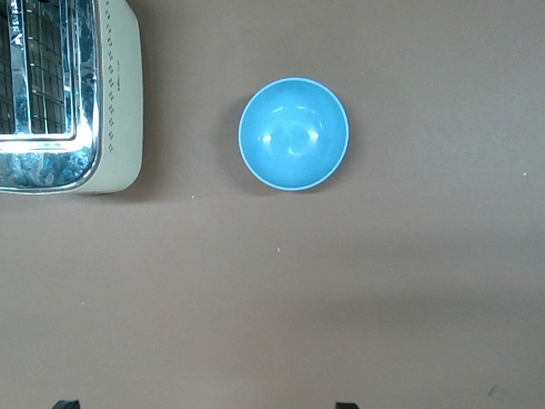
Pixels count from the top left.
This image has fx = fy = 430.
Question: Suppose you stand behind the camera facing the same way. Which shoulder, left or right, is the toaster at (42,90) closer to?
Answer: left

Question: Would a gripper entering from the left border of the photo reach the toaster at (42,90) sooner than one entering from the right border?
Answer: yes

